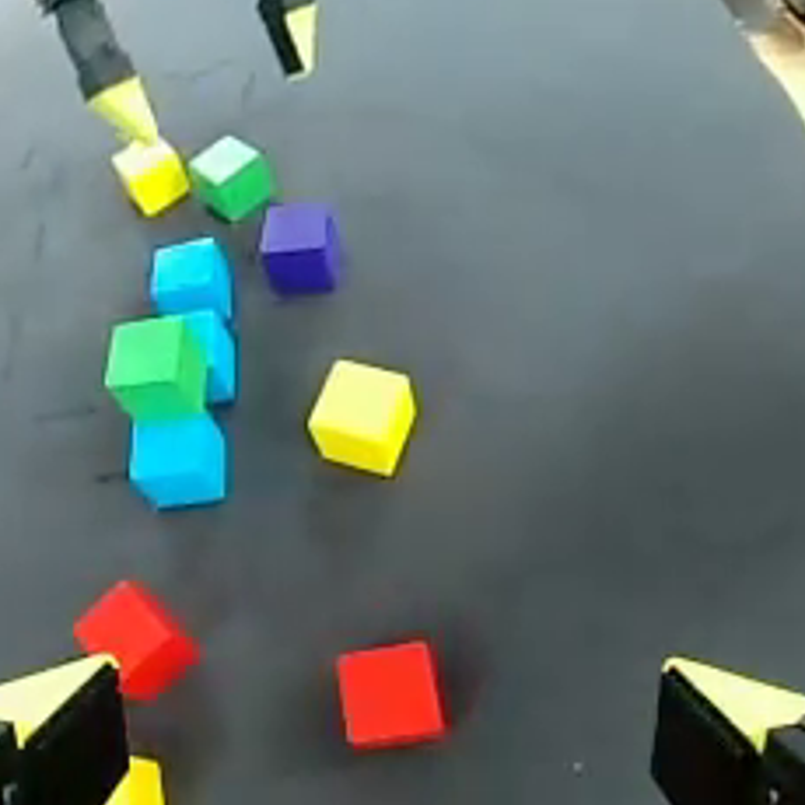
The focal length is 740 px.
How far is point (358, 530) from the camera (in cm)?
28.6
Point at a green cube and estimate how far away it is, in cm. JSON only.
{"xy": [155, 365], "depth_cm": 26.6}
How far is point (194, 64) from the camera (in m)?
0.480
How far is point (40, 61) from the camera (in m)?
0.535
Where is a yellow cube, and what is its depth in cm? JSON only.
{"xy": [365, 411], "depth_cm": 27.7}
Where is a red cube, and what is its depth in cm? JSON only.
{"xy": [124, 628], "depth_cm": 24.6}
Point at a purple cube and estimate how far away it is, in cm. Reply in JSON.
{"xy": [302, 229], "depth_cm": 33.1}
